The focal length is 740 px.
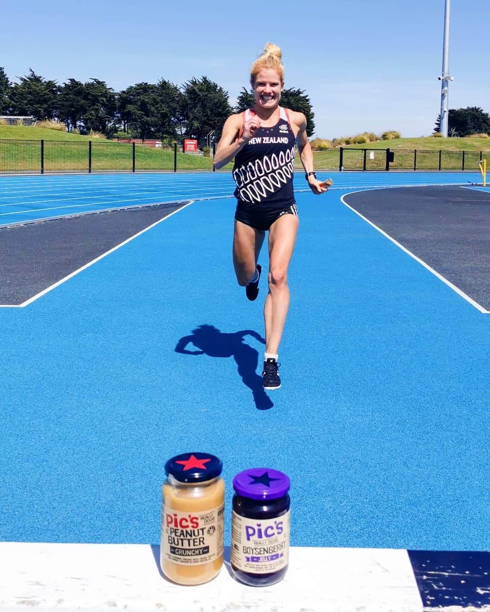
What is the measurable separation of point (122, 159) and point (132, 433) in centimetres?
4886

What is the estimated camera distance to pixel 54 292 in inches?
361

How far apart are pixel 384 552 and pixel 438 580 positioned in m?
0.26

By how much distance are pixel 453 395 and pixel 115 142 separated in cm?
5300

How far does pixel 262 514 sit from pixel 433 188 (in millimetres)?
35795

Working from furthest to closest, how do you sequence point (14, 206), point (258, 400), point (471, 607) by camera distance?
point (14, 206) > point (258, 400) > point (471, 607)

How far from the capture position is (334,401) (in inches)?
205

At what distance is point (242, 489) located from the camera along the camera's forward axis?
101 inches

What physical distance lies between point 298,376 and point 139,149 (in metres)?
54.1

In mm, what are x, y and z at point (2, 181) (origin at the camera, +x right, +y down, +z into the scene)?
(-10642, -5465, 32219)

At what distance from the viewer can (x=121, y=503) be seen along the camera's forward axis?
3605 mm

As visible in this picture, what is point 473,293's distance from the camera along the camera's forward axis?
9391 millimetres

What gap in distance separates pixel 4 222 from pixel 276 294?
1416 cm

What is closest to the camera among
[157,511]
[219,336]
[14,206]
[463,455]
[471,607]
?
[471,607]

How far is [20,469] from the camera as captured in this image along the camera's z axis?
13.2ft

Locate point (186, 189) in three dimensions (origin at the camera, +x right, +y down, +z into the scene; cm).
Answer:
(-249, -494, 3114)

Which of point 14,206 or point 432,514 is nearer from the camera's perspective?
point 432,514

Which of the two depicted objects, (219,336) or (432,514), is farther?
(219,336)

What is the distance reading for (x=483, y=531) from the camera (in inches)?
132

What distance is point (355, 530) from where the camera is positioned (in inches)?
132

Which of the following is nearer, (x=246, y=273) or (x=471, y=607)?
(x=471, y=607)

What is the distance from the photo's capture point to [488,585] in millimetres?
2479

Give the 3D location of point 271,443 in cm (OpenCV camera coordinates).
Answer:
(16, 82, 439)
